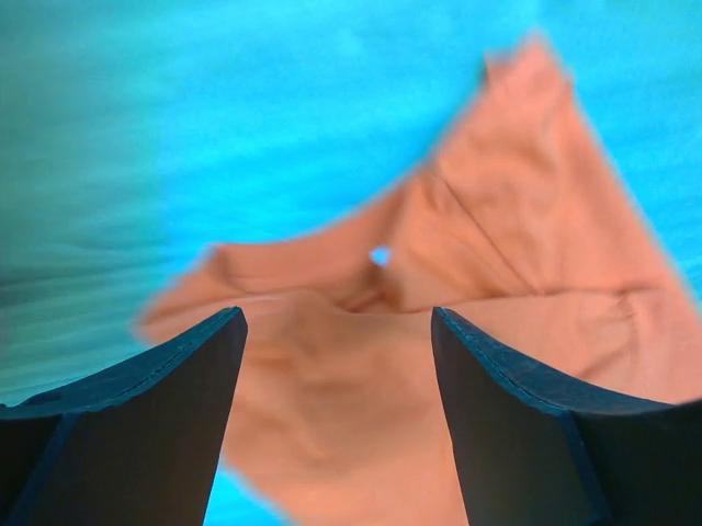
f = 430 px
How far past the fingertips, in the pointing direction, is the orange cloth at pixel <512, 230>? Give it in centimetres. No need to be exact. 7 cm.
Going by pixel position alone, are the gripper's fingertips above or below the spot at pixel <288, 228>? Below.
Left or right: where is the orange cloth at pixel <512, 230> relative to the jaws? Right.
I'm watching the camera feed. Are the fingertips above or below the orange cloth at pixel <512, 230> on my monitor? Below.
